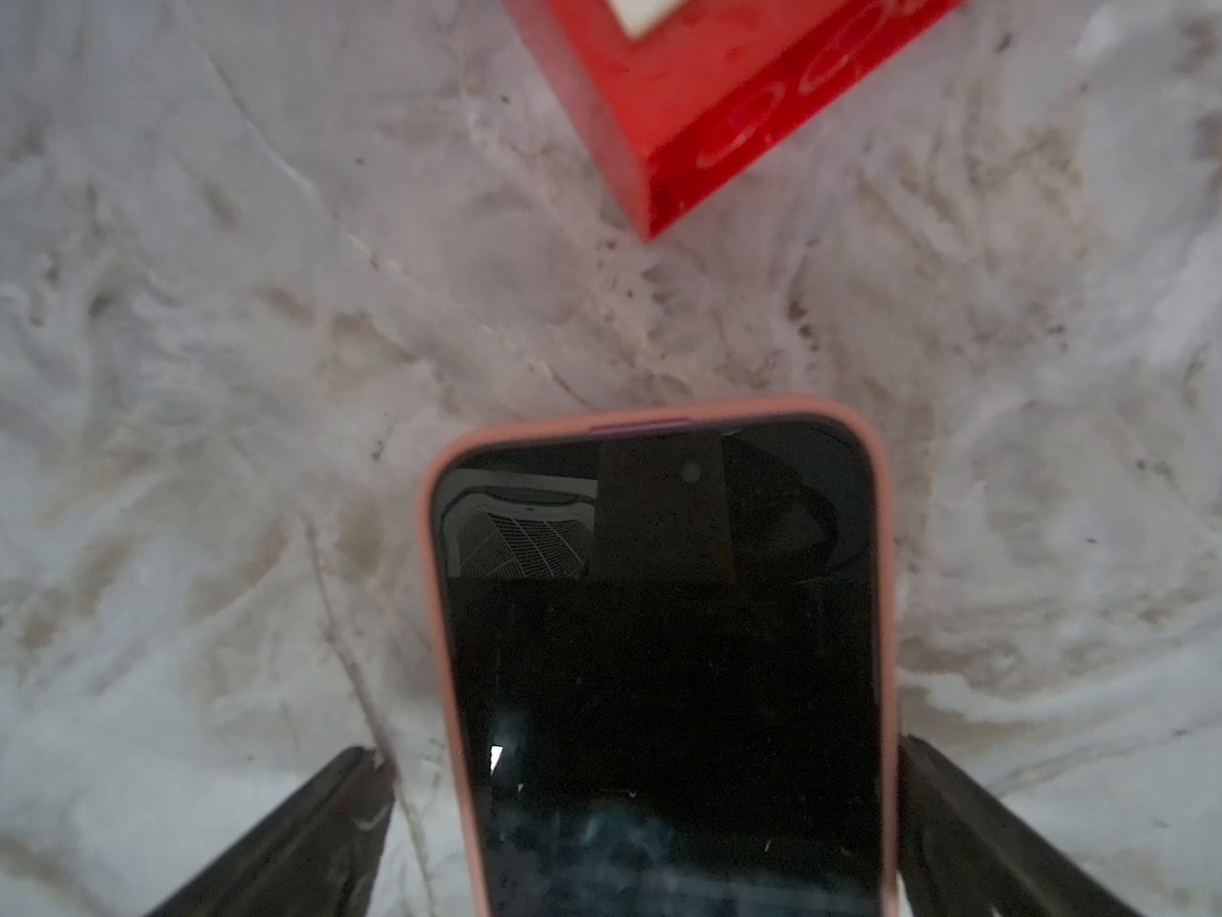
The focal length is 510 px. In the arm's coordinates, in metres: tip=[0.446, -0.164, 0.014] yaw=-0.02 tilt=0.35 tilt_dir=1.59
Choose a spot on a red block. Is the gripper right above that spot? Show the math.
Red block: at (686, 100)
Where the gripper would land: (635, 768)
Error right in the image: about 0.006 m
Error up in the image: about 0.090 m
Image right, in the arm's axes = (cos(yaw), sin(yaw)) = (cos(-0.02), sin(-0.02)) = (1.000, -0.020)
Image up, in the arm's axes = (-sin(yaw), cos(yaw)) = (0.020, 1.000)
Move = error right * image right + error up * image up = 0.006 * (1.000, -0.020) + 0.090 * (0.020, 1.000) = (0.008, 0.090) m
New position = tip + move = (0.446, -0.164) + (0.008, 0.090) = (0.454, -0.074) m
Distance to move = sqrt(0.008^2 + 0.090^2) = 0.090 m
Lined up (within 0.02 m)? 0.090 >= 0.02, so no
